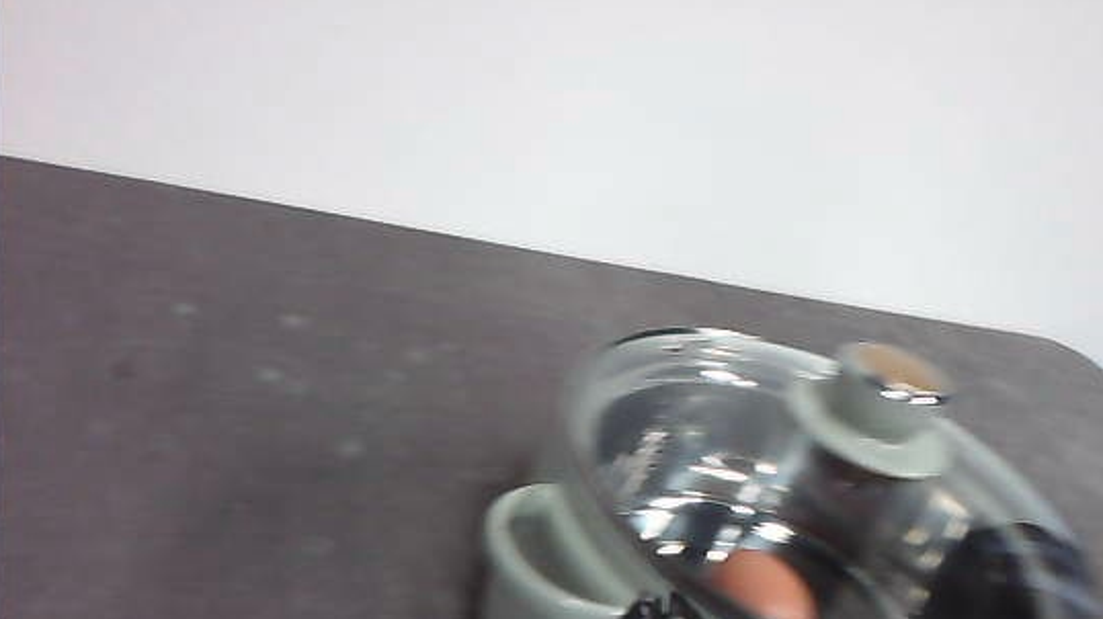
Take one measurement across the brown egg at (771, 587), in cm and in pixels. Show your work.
Physical span: about 4.8 cm
Opposite edges: (722, 563), (817, 610)
Span in the image = sqrt((817 - 722)^2 + (610 - 563)^2) = 106 px
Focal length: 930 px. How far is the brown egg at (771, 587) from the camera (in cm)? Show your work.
Distance = focal length * physical span / span in the image = 930 * 4.8 / 106 = 42.1 cm
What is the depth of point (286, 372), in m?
0.57
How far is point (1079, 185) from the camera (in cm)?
104.4
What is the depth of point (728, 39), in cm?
81.2
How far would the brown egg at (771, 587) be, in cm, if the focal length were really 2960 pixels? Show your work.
Distance = focal length * physical span / span in the image = 2960 * 4.8 / 106 = 134.0 cm
